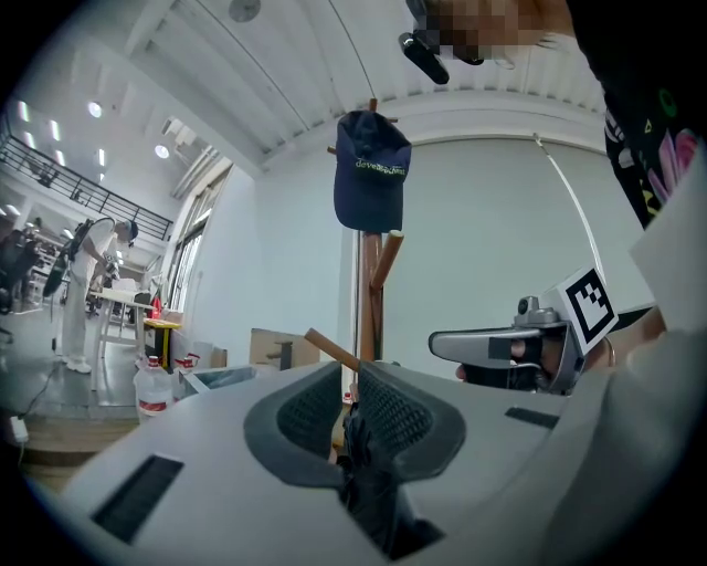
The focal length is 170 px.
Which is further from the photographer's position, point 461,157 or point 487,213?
point 461,157

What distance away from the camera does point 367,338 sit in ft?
0.738

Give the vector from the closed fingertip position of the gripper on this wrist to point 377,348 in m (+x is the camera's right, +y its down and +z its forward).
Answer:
(0.025, 0.042, 0.110)

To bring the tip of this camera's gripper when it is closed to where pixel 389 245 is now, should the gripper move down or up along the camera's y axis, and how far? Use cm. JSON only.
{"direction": "up", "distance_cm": 9.0}

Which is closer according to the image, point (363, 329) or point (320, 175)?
point (363, 329)

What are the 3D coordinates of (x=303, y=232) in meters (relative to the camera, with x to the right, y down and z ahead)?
(-0.363, -0.342, 1.153)

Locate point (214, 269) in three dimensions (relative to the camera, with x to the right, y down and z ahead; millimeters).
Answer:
(-1575, -123, 1578)

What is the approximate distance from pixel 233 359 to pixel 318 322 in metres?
0.921

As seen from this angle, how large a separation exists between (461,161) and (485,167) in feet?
0.704

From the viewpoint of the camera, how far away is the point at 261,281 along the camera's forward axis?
1.196 meters

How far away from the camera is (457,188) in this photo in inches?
42.79

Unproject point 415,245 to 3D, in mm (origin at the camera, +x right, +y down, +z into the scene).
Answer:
(429, -236, 1103)

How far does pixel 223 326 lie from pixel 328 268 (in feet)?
3.869

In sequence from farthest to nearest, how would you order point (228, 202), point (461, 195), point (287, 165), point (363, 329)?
point (228, 202)
point (287, 165)
point (461, 195)
point (363, 329)

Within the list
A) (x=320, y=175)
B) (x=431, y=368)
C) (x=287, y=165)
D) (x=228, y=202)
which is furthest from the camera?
(x=228, y=202)

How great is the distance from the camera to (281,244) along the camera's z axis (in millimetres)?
1210

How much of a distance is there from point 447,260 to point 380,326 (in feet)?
3.257

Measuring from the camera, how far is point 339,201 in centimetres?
26.9

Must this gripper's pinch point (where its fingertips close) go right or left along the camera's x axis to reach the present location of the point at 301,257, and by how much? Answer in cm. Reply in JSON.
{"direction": "left", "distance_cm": 36.5}

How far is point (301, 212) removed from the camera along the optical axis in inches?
48.27

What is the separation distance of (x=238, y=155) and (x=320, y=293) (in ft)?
6.158

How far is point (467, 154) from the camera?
3.653 feet

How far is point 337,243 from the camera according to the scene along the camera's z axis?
1013mm

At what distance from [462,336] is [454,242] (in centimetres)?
110.8

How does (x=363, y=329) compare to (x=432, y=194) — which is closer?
(x=363, y=329)

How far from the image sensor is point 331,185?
46.77 inches

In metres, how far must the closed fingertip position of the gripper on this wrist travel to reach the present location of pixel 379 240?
0.190
